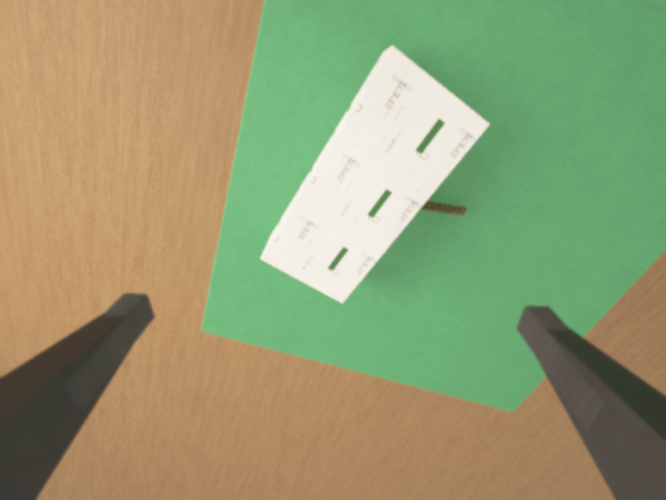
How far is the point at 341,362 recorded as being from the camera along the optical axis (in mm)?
536

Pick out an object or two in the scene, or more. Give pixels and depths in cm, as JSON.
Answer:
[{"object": "bolt", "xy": [444, 208], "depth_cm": 39.2}, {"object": "box", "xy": [372, 176], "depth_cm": 32.2}]

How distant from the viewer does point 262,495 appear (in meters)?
1.906

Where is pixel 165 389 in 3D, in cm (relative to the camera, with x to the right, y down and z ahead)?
(-78.5, 65.7, 148.6)

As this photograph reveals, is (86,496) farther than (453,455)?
Yes

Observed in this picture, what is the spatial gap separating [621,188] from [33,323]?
1.883 meters

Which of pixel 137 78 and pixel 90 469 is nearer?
pixel 137 78

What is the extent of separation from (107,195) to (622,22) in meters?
1.272

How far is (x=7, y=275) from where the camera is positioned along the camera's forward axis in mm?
1203

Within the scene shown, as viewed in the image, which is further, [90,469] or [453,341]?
[90,469]

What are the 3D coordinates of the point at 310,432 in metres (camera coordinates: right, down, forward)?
(-0.116, 0.934, 1.617)

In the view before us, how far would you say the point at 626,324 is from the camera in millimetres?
1261

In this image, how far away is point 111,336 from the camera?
77mm

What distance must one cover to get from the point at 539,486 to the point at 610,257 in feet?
6.813

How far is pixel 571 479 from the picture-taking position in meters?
1.772

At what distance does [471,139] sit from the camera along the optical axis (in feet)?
0.998

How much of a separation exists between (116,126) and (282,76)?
87.1 cm

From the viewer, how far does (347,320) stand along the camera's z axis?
1.621 feet
